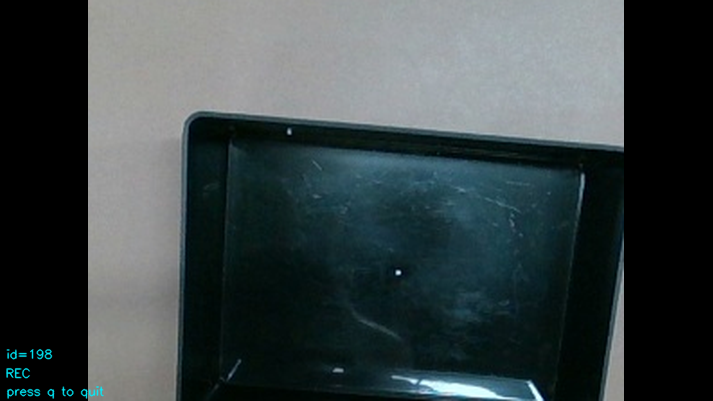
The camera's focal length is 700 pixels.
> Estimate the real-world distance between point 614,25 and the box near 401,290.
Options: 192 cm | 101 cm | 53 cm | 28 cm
28 cm
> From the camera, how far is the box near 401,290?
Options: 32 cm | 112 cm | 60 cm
60 cm
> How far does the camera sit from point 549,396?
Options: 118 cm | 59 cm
59 cm
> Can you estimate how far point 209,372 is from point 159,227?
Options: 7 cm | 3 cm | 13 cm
13 cm
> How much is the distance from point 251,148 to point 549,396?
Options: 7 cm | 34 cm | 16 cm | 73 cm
34 cm
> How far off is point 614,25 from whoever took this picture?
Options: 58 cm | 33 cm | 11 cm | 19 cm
58 cm
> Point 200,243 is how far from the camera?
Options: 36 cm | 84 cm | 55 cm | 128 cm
55 cm
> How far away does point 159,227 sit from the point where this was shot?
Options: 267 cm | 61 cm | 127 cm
61 cm
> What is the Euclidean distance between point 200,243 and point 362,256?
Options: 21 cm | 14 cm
14 cm
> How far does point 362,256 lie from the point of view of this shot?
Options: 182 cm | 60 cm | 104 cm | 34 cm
60 cm
